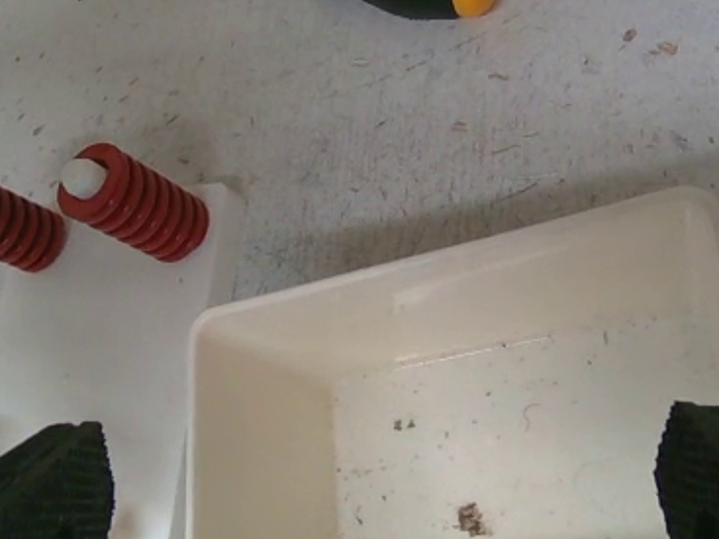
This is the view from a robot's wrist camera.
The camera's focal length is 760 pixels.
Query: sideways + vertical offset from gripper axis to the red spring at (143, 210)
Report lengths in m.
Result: left 0.084 m; down 0.060 m
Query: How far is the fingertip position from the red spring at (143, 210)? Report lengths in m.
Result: 0.201 m
